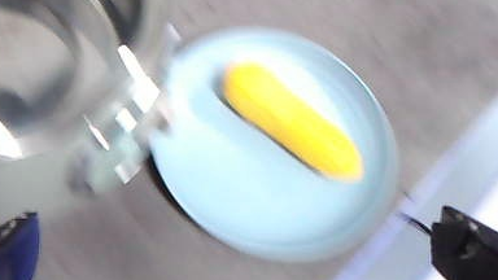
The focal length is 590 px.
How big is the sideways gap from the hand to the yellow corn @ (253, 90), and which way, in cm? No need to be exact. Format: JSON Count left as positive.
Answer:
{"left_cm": -1}
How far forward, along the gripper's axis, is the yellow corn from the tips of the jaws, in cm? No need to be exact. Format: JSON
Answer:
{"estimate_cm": 32}
